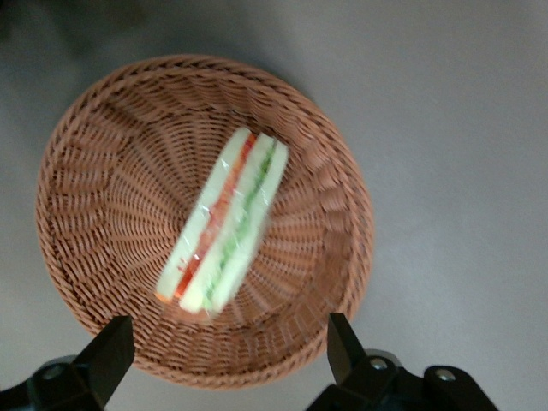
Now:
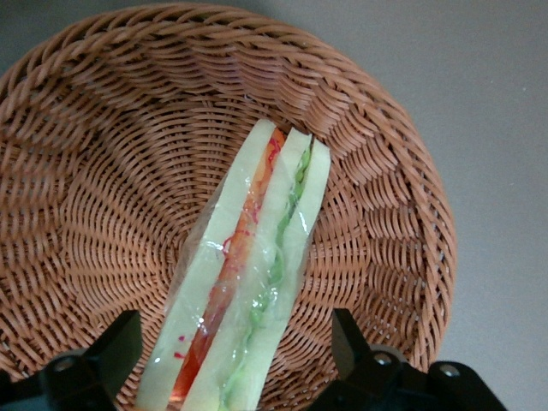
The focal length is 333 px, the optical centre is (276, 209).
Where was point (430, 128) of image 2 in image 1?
[368, 131]
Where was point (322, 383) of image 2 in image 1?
[292, 320]
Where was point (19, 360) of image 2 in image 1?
[79, 297]
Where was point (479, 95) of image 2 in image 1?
[403, 106]
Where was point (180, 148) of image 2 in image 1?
[187, 148]
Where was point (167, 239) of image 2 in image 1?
[179, 213]
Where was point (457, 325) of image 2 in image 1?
[397, 280]
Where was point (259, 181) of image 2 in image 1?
[235, 169]
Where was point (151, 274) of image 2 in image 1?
[168, 239]
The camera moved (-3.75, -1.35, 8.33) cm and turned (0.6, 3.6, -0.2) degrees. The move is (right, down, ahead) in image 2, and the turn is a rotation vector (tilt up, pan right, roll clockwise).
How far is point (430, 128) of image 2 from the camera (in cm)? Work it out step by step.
In image 1: (368, 131)
Lens distortion: small
Corrected for the turn = (368, 131) rotated by (-0.6, -3.6, 0.2) degrees = (346, 136)
Shift in x = 346 - 430 = -84 px
Pixels from centre = 346 - 276 = 70 px
Depth = (focal length * move right - pixels from centre * move ahead) / shift = (333 * (-3.75) - 70 * 8.33) / (-84) = (-1248.75 - 583.1) / (-84) = -1831.85 / (-84) = 21.8 cm
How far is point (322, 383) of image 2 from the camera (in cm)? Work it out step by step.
In image 1: (292, 320)
Lens distortion: small
Corrected for the turn = (292, 320) rotated by (-0.6, -3.6, 0.2) degrees = (271, 324)
Shift in y = 324 - 383 = -59 px
Pixels from centre = 324 - 209 = 115 px
Depth = (focal length * move down - pixels from centre * move ahead) / shift = (333 * (-1.35) - 115 * 8.33) / (-59) = (-449.55 - 957.95) / (-59) = -1407.5 / (-59) = 23.9 cm
